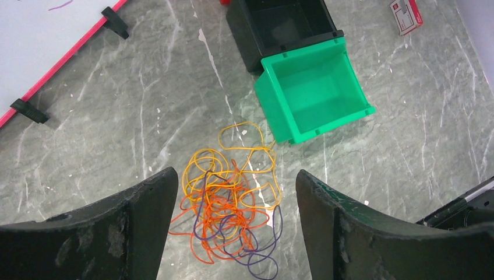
How far do the fingertips need to slide left or right to match up with the black bin near <277, 26>?
(A) right by 5.5 centimetres
(B) left by 5.5 centimetres
-> (A)
How far do the fingertips need to slide left or right to match up with the adjoining green bin near <313, 99>?
(A) right by 11.7 centimetres
(B) left by 11.7 centimetres
-> (A)
In the direction the fingers point, how far is the black bin near <277, 26> ahead of the jaws?
(A) 73.9 centimetres
(B) 16.1 centimetres
(C) 34.5 centimetres
(D) 158.3 centimetres
-> (C)
How far in the gripper's pointing direction does the adjoining green bin near <313, 99> lie beyond the fingertips?
(A) 24.6 centimetres
(B) 13.8 centimetres
-> (A)
